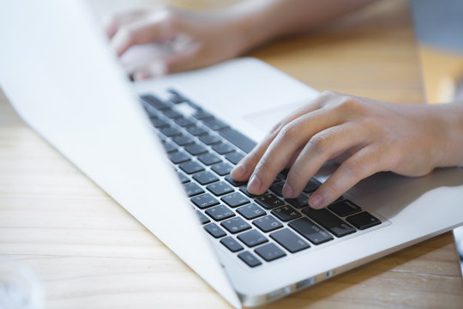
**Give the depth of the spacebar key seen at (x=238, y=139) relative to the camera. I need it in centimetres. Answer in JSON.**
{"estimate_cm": 85.0}

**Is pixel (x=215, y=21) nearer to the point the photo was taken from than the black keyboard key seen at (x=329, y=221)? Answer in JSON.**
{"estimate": false}

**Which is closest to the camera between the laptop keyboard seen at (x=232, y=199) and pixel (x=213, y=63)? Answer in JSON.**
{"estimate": "laptop keyboard seen at (x=232, y=199)"}

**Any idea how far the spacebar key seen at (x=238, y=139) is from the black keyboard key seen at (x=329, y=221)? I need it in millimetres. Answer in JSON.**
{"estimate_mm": 181}

